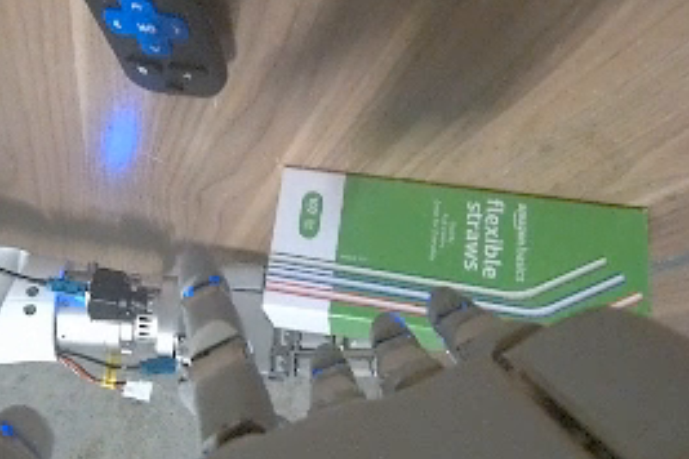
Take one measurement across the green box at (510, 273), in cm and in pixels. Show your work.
Actual span ≈ 19.1 cm
Edges: (271, 247), (646, 289)
Span in the image = √((646 − 271)² + (289 − 247)²) = 377 px
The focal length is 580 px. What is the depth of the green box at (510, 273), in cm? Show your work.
Depth = focal length × actual span ÷ span in the image = 580 × 19.1 ÷ 377 = 29.4 cm
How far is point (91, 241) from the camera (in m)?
0.521
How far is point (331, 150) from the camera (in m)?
0.296
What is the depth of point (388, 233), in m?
0.307
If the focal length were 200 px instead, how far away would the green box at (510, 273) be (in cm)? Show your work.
Depth = focal length × actual span ÷ span in the image = 200 × 19.1 ÷ 377 = 10.1 cm
